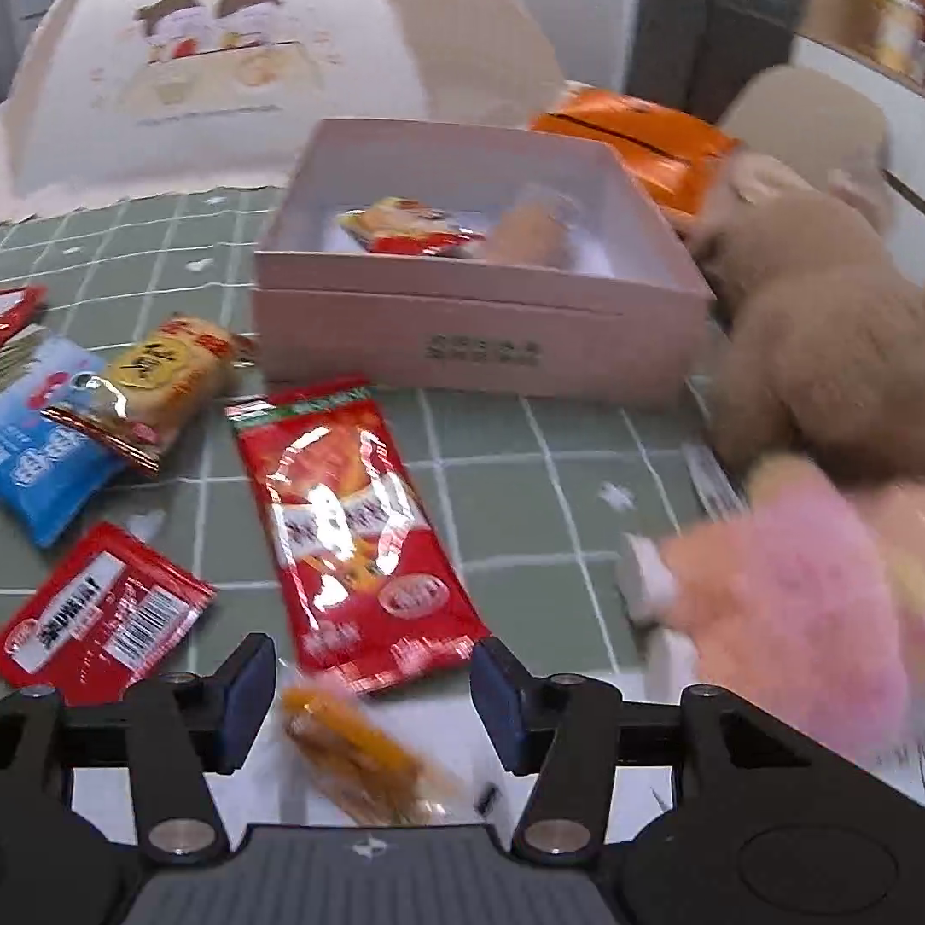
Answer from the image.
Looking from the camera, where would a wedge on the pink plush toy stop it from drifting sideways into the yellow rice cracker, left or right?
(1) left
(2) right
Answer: (1)
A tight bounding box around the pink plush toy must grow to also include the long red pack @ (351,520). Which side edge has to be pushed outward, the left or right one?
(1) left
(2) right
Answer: (1)
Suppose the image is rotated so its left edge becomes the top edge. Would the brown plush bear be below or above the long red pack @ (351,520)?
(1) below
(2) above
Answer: (1)
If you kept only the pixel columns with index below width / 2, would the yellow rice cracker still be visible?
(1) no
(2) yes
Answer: (2)
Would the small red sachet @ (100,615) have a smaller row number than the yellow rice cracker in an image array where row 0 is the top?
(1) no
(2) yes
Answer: (1)
